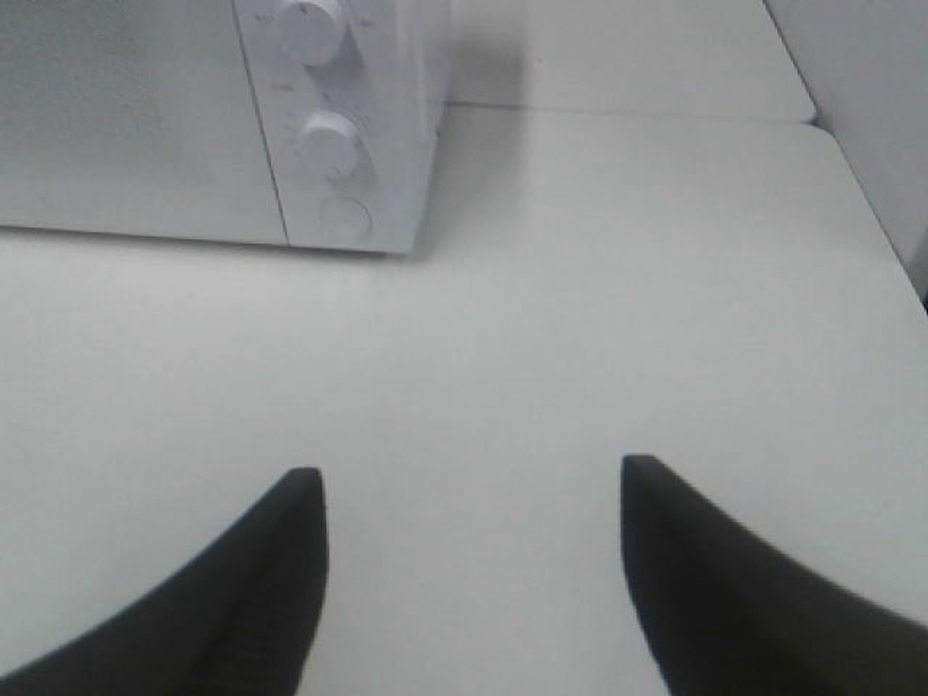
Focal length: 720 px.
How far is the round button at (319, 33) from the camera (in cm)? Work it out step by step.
Actual size ~ 3.7 cm
Edge pixels: (277, 33), (345, 33)
Apparent size = 345 - 277 = 68 px
Distance from the camera = focal length * actual size / apparent size = 720 * 3.7 / 68 = 39.2 cm
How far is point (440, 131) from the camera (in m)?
0.640
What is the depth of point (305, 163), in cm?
45.9
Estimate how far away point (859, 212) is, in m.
0.583
